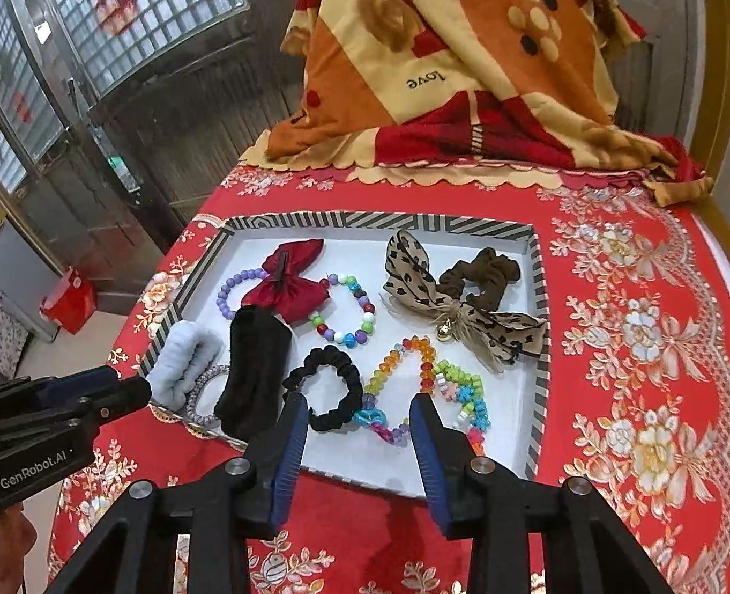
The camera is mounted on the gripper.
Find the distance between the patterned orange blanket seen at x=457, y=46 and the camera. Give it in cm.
It's roughly 36.7 centimeters from the lens.

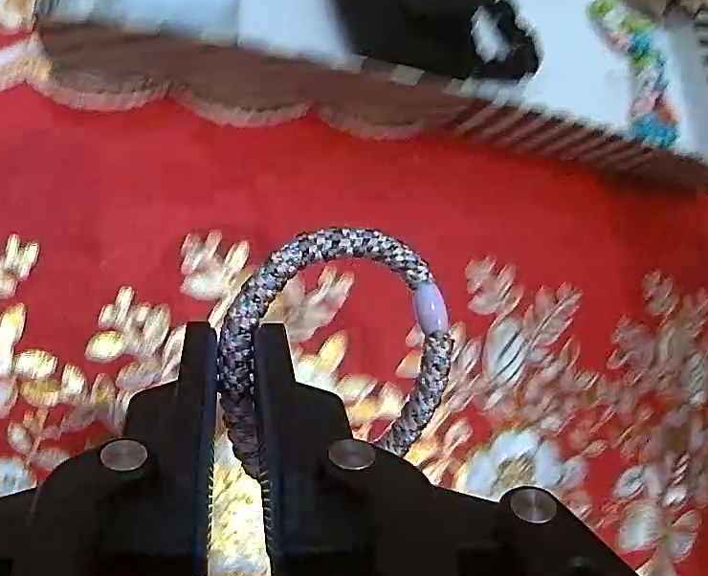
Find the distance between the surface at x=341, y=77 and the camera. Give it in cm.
It's roughly 17.9 centimeters from the lens.

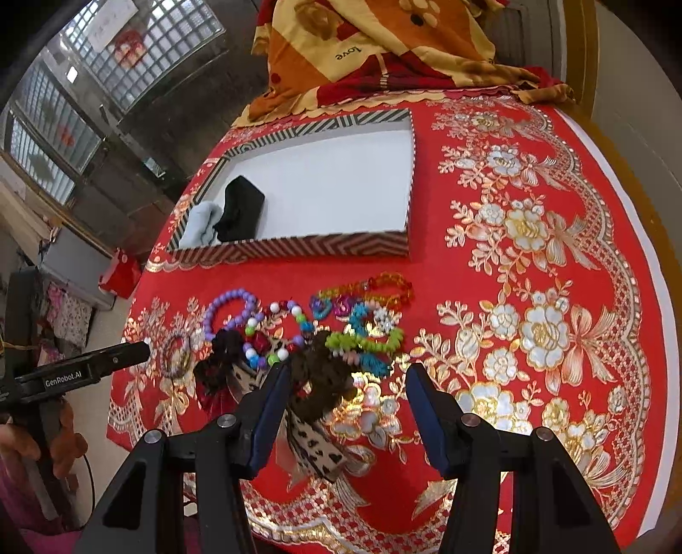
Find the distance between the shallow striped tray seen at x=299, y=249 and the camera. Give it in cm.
It's roughly 24.9 centimeters from the lens.

